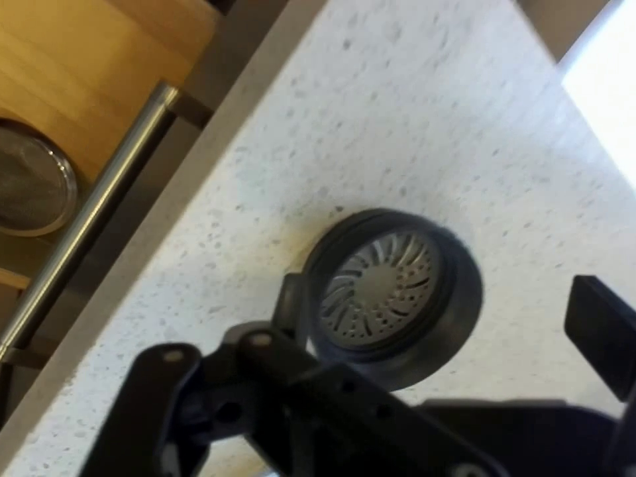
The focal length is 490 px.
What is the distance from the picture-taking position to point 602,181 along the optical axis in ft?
0.922

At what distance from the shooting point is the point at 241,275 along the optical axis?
215 mm

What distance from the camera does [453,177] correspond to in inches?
9.24

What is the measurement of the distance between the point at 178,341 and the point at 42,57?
1.045 feet

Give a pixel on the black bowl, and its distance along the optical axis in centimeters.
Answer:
(452, 318), 25.0 centimeters

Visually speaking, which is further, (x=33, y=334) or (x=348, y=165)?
(x=33, y=334)

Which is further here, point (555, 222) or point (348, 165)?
point (555, 222)

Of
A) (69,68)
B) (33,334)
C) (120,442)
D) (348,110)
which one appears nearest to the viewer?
(120,442)

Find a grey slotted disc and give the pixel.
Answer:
(376, 286)

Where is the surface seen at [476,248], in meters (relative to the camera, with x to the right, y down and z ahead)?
(0.089, 0.006, 0.267)

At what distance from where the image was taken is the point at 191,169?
0.669 ft

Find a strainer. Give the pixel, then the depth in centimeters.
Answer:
[8,175], 43.6 centimeters

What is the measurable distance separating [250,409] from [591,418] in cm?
7.3

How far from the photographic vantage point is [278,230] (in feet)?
0.694

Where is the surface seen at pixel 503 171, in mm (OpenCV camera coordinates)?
(96, -35, 246)

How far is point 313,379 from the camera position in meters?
0.094

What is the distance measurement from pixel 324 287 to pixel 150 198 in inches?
4.02

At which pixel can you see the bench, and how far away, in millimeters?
(449, 152), 226 millimeters

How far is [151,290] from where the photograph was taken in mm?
202

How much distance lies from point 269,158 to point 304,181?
0.76 inches

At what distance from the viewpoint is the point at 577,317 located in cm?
15.0
